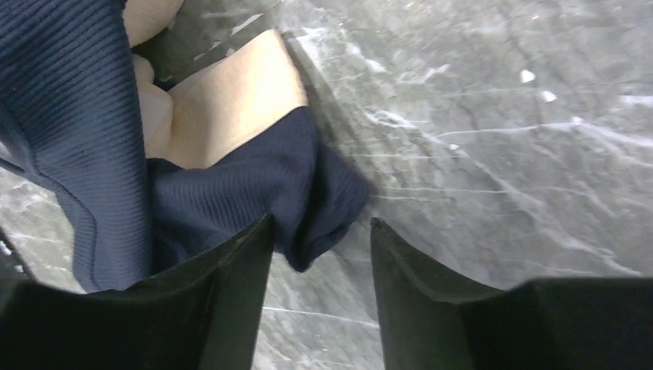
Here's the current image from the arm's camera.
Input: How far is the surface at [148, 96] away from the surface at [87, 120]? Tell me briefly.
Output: Around 3.3 cm, point to point.
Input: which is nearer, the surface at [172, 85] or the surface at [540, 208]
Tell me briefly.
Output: The nearer one is the surface at [540, 208].
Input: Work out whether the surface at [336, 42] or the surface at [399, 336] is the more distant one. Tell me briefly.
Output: The farther one is the surface at [336, 42].
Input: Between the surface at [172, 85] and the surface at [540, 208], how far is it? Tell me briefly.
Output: Estimated: 17.8 cm.
